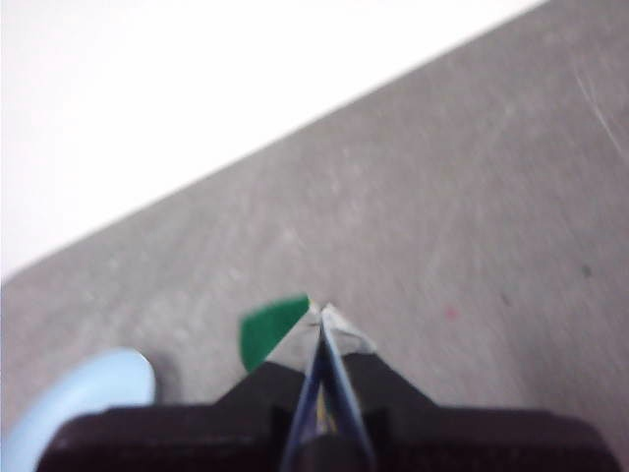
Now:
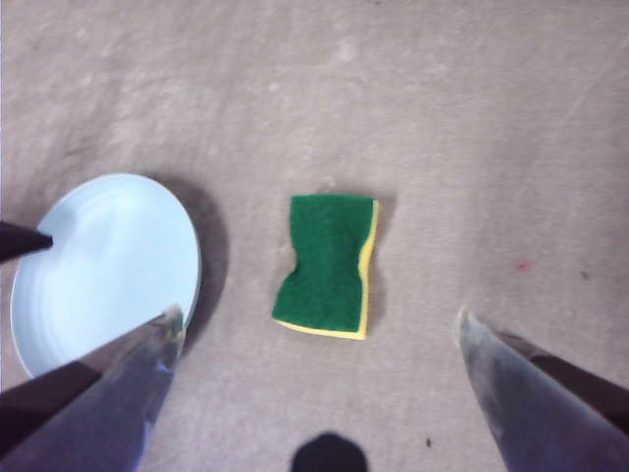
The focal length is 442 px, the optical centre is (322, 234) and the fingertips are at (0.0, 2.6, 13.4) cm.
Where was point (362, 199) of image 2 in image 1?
[299, 300]
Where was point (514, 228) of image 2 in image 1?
[436, 291]
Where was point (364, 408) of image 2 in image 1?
out of view
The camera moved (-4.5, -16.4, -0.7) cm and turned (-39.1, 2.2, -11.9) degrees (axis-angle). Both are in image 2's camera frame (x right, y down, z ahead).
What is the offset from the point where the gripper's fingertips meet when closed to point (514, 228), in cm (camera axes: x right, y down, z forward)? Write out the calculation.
Same point in image 1: (436, 291)
Lens distortion: small
With the camera's turn undone = (436, 291) rotated by (39.1, -2.2, 11.9) degrees = (452, -9)
Parallax in y = -9 - 228 = -237 px
Pixels from centre = -9 - 234 = -243 px
Depth = (focal length * move down - pixels from centre * move ahead) / parallax = (442 * (-16.4) - (-243) * (-0.7)) / (-237) = (-7248.8 - 170.1) / (-237) = -7418.9 / (-237) = 31.3 cm
Right of the camera = (x - centre x) * depth / focal length = (514 - 322) * 31.3 / 442 = 13.6 cm
Down from the camera = (y - centre y) * depth / focal length = (228 - 234) * 31.3 / 442 = -0.4 cm
From the fingertips = (right, down, depth) - fingertips = (13.6, -0.4, 31.3) - (0.0, 2.6, 13.4) = (13.6, -3.0, 17.9) cm
If I closed now, would that point be between the fingertips? no
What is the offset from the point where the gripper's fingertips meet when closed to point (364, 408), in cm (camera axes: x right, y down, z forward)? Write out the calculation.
Same point in image 1: out of view, so can't triangulate
Depth by eye ≈ 30.8 cm
Right of the camera = (x - centre x) * depth / focal length = (364 - 322) * 30.8 / 442 = 2.9 cm
Down from the camera = (y - centre y) * depth / focal length = (408 - 234) * 30.8 / 442 = 12.1 cm
From the fingertips = (right, down, depth) - fingertips = (2.9, 12.1, 30.8) - (0.0, 2.6, 13.4) = (2.9, 9.5, 17.4) cm
If I closed now, would that point be between the fingertips? no
